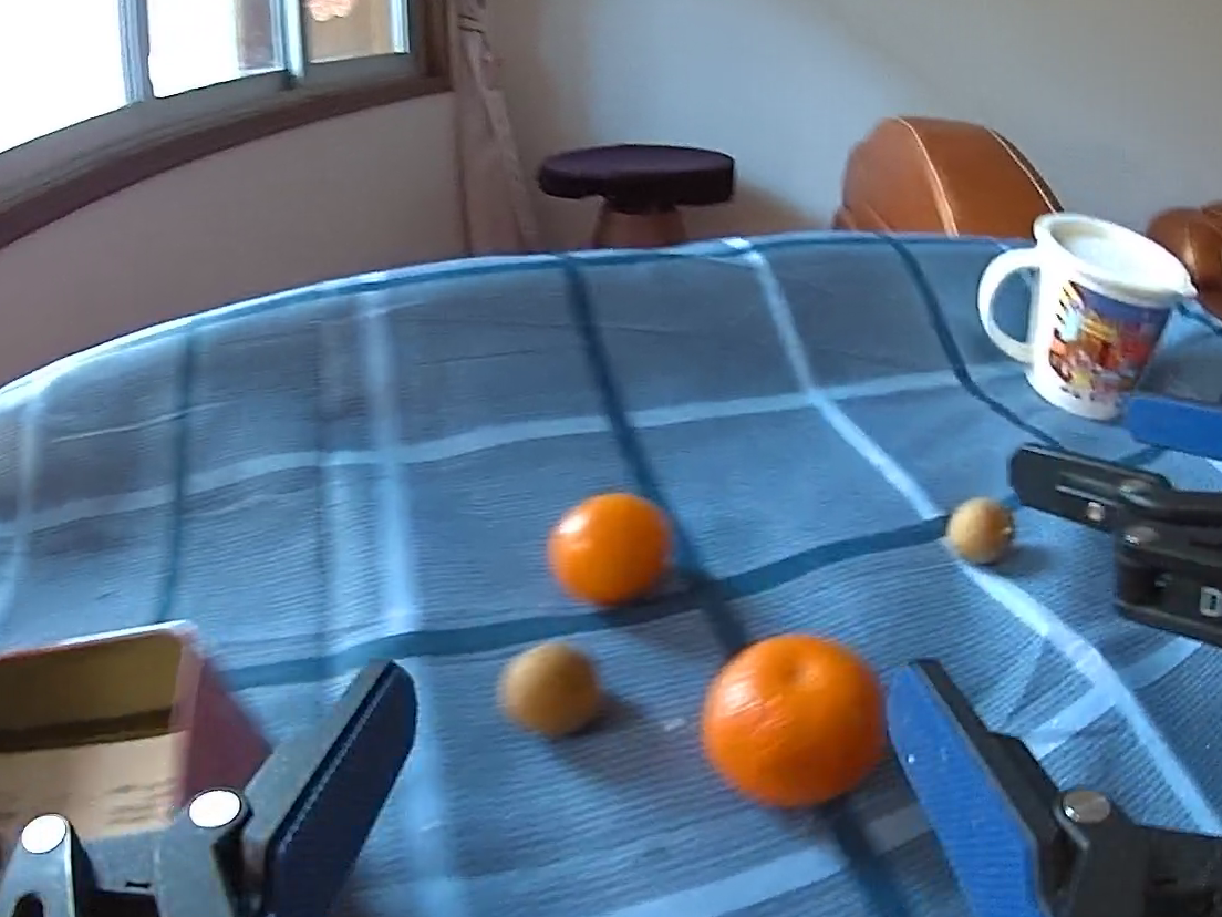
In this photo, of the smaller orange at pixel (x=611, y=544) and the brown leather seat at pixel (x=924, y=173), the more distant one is the brown leather seat.
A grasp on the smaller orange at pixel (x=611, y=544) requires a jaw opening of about 4 centimetres.
